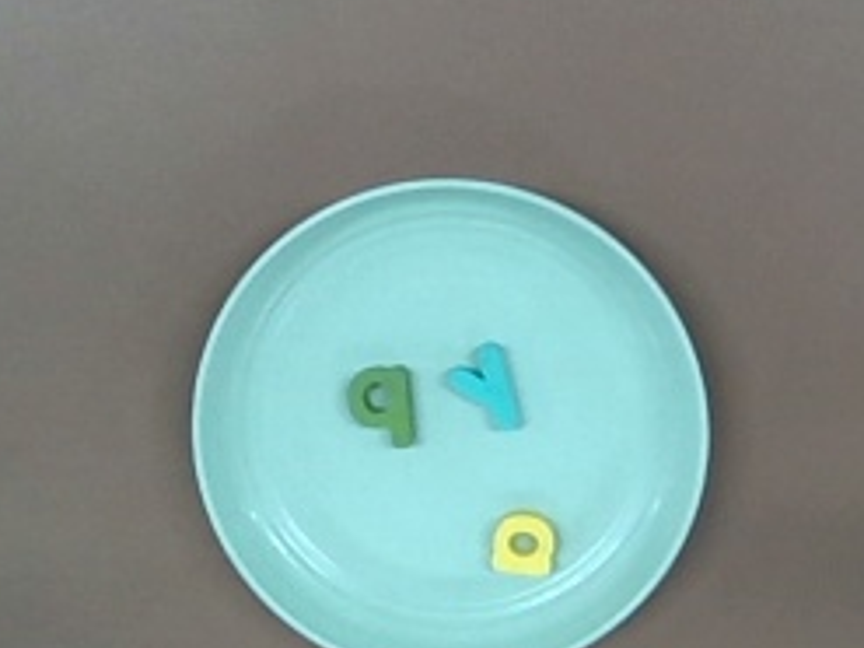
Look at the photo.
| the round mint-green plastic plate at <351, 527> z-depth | 55.0 centimeters. |
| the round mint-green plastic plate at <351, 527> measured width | 19.9 centimeters. |
